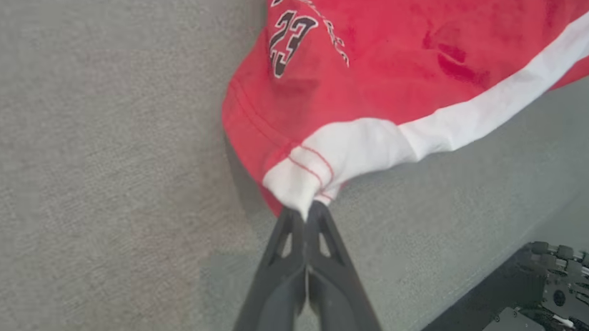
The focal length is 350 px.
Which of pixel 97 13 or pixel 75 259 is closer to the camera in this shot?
pixel 75 259

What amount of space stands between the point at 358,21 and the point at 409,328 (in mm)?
221

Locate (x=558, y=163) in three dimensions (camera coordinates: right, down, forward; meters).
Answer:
(0.265, -0.003, 0.334)

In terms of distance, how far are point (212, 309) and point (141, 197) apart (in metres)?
0.079

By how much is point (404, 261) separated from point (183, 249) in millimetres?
161

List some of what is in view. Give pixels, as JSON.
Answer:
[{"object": "dark studded wheel", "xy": [571, 269]}]

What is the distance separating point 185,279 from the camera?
207 mm

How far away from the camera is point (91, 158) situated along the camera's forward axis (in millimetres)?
208

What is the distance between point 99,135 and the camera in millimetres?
212

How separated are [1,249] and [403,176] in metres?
0.261

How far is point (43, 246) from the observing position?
7.49 inches

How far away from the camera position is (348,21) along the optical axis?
233mm

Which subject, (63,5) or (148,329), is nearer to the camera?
(148,329)

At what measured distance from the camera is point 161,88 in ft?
0.754

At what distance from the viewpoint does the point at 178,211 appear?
0.703ft

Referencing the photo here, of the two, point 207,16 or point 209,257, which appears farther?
point 207,16

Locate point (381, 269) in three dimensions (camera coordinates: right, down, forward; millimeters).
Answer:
(65, 77, 254)

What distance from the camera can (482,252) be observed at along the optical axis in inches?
11.28
